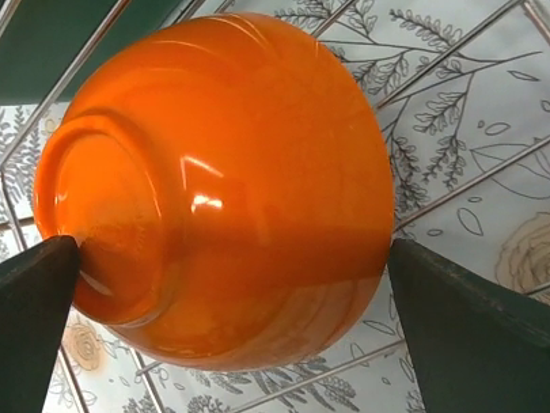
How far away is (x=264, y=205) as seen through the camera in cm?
11.6

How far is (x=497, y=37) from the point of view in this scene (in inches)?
6.08

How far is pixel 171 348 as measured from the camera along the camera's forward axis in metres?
0.131

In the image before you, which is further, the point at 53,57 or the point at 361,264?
the point at 53,57

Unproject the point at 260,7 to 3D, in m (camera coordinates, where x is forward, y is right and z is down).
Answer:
(0.198, -0.006, -0.075)

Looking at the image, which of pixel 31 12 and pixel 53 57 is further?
pixel 53 57

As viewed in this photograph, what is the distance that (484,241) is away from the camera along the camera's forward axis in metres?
0.164

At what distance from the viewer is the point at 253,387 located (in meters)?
0.223

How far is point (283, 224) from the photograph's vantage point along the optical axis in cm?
11.7

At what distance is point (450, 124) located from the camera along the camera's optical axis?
16.5 centimetres

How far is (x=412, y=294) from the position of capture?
13.7cm

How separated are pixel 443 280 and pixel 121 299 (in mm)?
75

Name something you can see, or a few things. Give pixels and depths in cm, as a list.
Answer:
- orange bowl [222, 182]: 11.5 cm

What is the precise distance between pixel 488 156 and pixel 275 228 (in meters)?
0.079

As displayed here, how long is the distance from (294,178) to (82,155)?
0.175ft

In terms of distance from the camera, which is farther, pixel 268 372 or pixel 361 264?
pixel 268 372

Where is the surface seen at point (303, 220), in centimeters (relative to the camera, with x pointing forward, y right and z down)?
(11.9, 0.6, 0.3)

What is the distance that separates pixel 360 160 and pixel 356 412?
0.358 ft
